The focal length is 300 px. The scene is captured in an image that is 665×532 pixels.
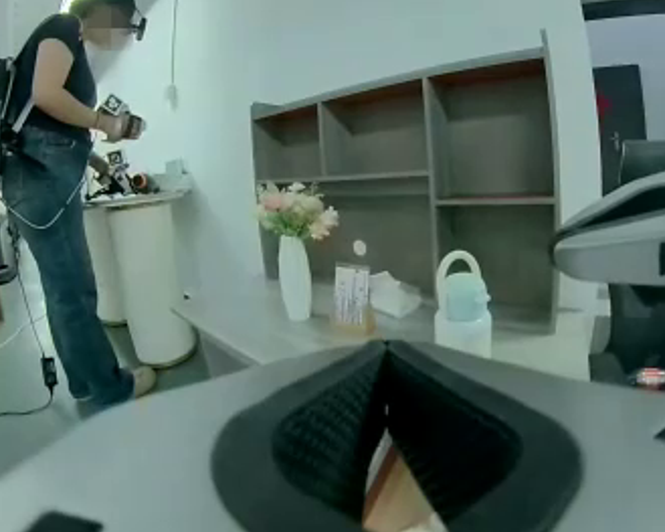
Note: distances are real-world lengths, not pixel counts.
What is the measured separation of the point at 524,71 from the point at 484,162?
0.750 feet

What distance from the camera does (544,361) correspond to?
469 millimetres

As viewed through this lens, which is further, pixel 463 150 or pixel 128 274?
pixel 128 274

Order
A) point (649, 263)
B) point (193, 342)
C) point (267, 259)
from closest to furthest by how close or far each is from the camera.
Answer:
point (649, 263)
point (267, 259)
point (193, 342)

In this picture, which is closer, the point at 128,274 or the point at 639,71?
the point at 128,274

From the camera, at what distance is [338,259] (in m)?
1.019

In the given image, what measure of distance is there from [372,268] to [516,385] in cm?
86.5

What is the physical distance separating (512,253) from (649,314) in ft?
1.597

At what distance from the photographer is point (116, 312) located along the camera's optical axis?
1.753 meters

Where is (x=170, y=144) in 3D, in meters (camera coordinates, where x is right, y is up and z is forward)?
(-0.988, 0.672, 1.646)

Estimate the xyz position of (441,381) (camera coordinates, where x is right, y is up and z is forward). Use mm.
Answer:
(30, -35, 86)

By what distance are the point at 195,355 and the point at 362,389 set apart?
1.578m

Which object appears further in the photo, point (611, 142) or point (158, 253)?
point (611, 142)

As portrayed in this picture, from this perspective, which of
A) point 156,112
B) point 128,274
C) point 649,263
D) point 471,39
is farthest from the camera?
point 156,112

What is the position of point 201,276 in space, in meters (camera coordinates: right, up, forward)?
(-0.736, -0.075, 1.713)

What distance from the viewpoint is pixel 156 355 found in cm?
133.3

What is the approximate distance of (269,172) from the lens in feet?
3.273

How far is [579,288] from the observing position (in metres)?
0.577

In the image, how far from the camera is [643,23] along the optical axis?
1472mm

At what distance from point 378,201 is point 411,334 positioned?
1.282 feet

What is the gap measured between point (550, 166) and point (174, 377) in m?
1.547

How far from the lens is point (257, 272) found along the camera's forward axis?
1.331m

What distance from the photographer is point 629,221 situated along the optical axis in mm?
119
